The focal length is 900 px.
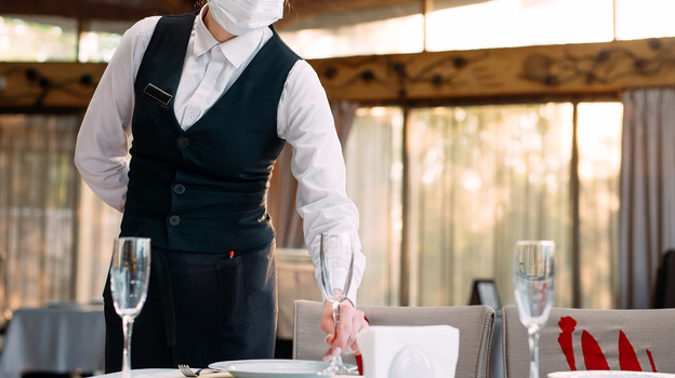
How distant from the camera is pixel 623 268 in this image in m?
6.57

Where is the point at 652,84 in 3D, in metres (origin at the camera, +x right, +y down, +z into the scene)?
(2.32, -0.77, 6.54)

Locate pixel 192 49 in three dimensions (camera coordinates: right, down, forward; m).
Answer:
(-0.30, -0.29, 1.88)

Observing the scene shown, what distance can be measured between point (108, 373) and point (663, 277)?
14.9 feet

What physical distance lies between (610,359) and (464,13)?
19.4ft

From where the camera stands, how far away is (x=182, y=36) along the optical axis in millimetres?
1875

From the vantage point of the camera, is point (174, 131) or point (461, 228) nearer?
point (174, 131)

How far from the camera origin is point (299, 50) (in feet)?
26.4

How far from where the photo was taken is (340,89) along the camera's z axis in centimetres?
735

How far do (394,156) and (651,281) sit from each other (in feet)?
7.43

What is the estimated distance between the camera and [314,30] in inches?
315

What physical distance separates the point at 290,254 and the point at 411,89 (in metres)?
3.26

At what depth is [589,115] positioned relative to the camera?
272 inches

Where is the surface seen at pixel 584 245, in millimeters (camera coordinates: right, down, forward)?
(1903, 437, 6858)

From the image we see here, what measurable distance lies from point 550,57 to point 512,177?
0.98 m

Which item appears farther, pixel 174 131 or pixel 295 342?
pixel 295 342

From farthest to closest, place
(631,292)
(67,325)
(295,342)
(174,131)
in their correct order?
1. (631,292)
2. (67,325)
3. (295,342)
4. (174,131)

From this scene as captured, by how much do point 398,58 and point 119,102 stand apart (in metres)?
5.50

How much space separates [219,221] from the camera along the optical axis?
1749mm

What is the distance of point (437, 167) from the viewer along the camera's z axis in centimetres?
731

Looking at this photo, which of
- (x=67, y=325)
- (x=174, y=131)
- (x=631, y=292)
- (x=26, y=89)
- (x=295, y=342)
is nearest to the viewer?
(x=174, y=131)

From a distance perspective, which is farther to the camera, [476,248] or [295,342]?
[476,248]

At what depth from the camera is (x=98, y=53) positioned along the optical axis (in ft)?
27.3
